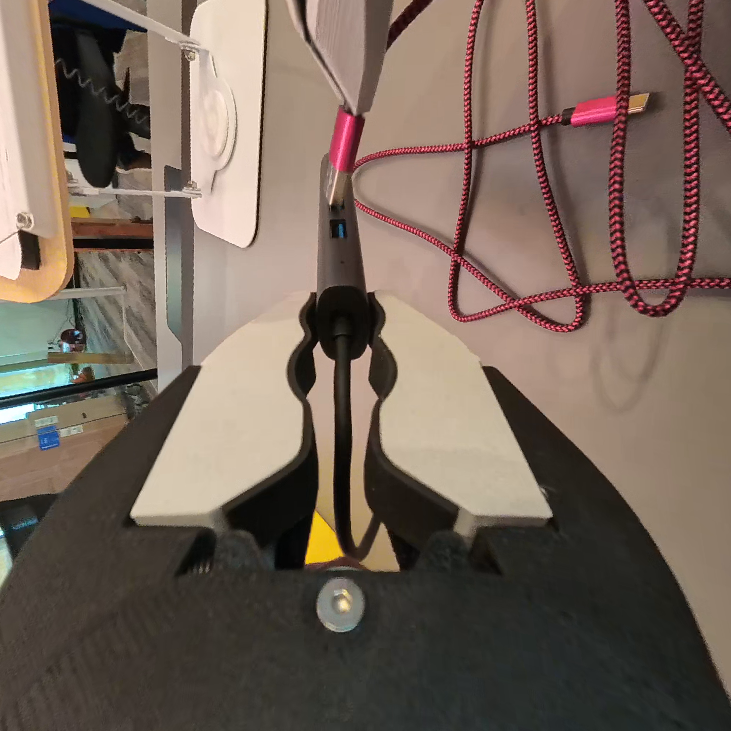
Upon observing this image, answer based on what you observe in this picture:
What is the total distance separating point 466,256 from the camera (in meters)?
0.215

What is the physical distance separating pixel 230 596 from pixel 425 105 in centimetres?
24.4

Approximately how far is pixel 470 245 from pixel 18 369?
20.153 ft

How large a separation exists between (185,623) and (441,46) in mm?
257

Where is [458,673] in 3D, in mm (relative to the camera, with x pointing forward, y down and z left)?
(48, 33, -10)

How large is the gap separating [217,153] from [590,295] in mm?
371

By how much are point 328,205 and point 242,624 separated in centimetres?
12.7

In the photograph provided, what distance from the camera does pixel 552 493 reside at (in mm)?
70

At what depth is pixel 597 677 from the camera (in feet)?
0.158

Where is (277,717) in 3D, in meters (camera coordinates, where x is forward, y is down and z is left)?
(0.044, 0.035, 0.009)

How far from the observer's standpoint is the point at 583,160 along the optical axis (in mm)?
165

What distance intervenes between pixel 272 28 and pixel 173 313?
1.423 ft

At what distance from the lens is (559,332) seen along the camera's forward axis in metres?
0.189

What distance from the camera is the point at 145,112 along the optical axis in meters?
1.367

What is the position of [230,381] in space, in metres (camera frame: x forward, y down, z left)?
(0.088, 0.003, 0.030)

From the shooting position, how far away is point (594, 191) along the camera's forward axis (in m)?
0.165

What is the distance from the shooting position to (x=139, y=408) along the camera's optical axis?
367.5 centimetres

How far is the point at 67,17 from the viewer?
4.195 feet
